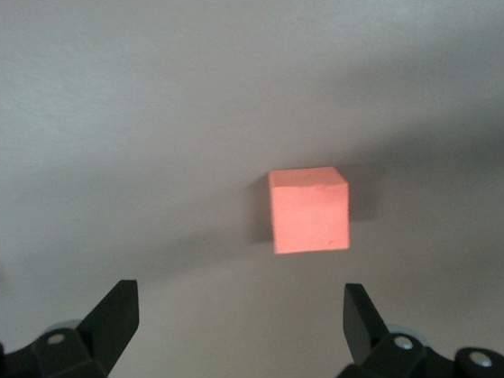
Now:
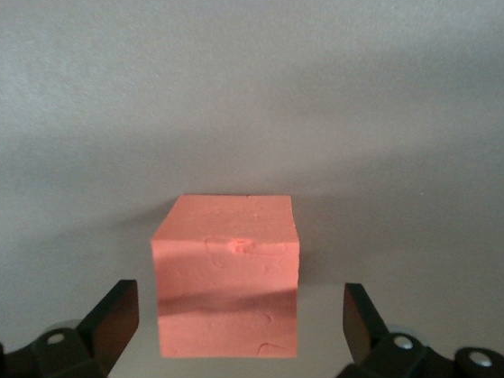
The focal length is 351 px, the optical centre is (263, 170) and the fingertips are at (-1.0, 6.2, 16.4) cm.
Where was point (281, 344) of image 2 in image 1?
[340, 240]
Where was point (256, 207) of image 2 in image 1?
[318, 172]
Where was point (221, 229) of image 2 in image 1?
[305, 181]
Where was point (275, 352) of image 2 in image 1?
[337, 245]
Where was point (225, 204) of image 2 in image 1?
[299, 172]
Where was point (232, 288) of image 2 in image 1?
[314, 209]
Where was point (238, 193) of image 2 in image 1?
[303, 167]
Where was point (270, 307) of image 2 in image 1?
[333, 219]
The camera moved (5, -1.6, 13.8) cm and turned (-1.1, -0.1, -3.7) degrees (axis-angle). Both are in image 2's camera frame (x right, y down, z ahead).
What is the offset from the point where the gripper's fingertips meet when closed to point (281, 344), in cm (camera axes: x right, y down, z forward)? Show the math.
Match in image 1: (340, 240)
Lens distortion: small
Without the rotation = (340, 240) rotated by (1.1, 0.1, 3.7) degrees = (336, 238)
Shift in y = 238 - 344 = -106 px
Pixels from centre = 238 - 170 = 68 px
Depth = (focal length × move down - pixels from centre × move ahead) / shift = (351 × (-1.6) - 68 × 13.8) / (-106) = (-561.6 - 938.4) / (-106) = -1500 / (-106) = 14.2 cm
Right of the camera = (x - centre x) × depth / focal length = (281 - 263) × 14.2 / 351 = 0.7 cm
Down from the camera = (y - centre y) × depth / focal length = (344 - 170) × 14.2 / 351 = 7.0 cm
From the fingertips = (right, down, depth) - fingertips = (0.7, 7.0, 14.2) - (-1.0, 6.2, 16.4) = (1.7, 0.8, -2.2) cm
Is that point where the fingertips would close? yes
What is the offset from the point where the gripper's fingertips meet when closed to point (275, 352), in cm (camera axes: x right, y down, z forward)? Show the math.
Match in image 1: (337, 245)
Lens distortion: small
Without the rotation = (337, 245) rotated by (1.1, 0.1, 3.7) degrees = (333, 243)
Shift in y = 243 - 352 = -109 px
Pixels from centre = 243 - 170 = 73 px
Depth = (focal length × move down - pixels from centre × move ahead) / shift = (351 × (-1.6) - 73 × 13.8) / (-109) = (-561.6 - 1007.4) / (-109) = -1569 / (-109) = 14.4 cm
Right of the camera = (x - centre x) × depth / focal length = (275 - 263) × 14.4 / 351 = 0.5 cm
Down from the camera = (y - centre y) × depth / focal length = (352 - 170) × 14.4 / 351 = 7.5 cm
From the fingertips = (right, down, depth) - fingertips = (0.5, 7.5, 14.4) - (-1.0, 6.2, 16.4) = (1.5, 1.3, -2.0) cm
Is that point where the fingertips would close? maybe
